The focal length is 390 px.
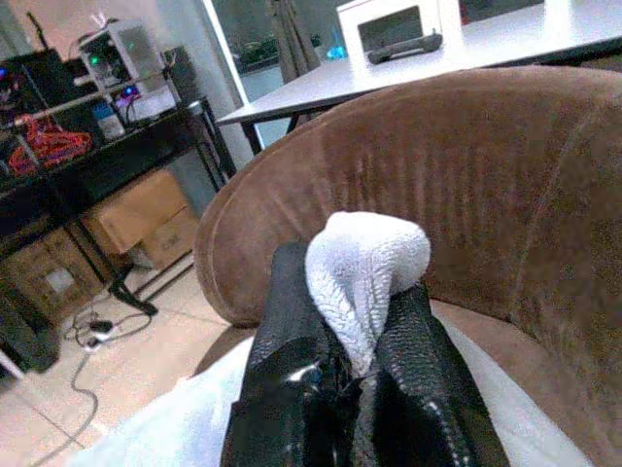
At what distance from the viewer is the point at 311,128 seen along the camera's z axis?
81.0cm

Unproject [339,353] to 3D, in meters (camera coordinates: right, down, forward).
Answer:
(0.004, 0.019, 0.061)

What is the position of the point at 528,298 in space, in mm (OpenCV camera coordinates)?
(310, 97, 563)

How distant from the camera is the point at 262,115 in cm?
105.1

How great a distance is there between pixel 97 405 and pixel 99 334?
366 mm

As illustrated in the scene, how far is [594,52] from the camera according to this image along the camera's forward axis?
621 millimetres

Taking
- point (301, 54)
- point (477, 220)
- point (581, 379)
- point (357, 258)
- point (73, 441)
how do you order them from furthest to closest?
point (301, 54), point (73, 441), point (477, 220), point (581, 379), point (357, 258)

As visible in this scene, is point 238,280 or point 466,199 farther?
point 238,280

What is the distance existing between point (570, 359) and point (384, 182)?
1.249 ft

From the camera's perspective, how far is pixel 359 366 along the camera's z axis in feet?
0.201

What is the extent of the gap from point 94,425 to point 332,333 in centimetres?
151.4

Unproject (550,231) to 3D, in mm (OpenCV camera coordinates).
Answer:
(307, 1, 505)

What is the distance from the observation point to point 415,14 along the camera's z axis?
4.362 ft

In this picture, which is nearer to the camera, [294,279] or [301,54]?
[294,279]

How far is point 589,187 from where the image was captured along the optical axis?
1.491 feet

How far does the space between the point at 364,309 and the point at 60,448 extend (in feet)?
5.096

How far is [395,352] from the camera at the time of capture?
0.061 m

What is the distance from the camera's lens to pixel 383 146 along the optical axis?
0.708 meters

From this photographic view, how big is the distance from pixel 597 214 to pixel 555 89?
192 millimetres

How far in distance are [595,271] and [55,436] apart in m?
1.544

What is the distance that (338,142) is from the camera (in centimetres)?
76.6

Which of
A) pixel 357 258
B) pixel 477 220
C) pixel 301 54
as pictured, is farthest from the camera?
pixel 301 54

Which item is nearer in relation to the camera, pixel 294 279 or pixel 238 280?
pixel 294 279
